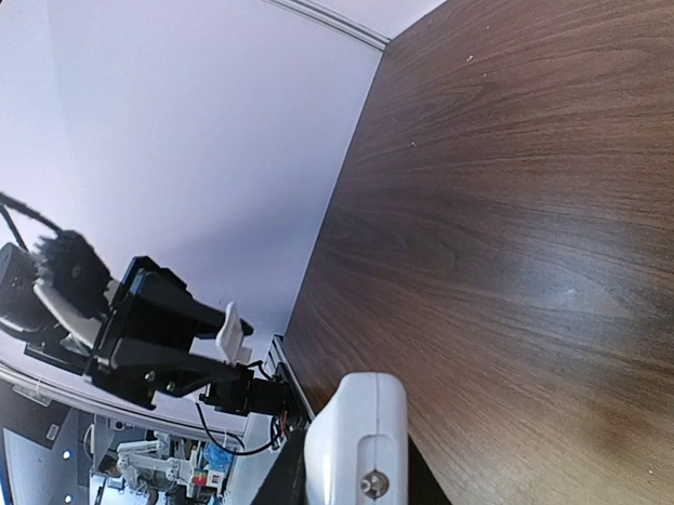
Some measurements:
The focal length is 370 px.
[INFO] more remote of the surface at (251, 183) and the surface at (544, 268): The surface at (251, 183).
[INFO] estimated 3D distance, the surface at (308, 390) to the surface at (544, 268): 42.3 cm.
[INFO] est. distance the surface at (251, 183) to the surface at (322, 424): 70.9 cm.
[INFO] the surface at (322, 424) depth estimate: 7.0 cm.
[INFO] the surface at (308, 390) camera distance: 54.9 cm.
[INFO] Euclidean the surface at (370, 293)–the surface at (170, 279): 26.8 cm.
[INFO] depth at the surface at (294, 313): 73.5 cm.
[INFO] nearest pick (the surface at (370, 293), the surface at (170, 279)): The surface at (170, 279).
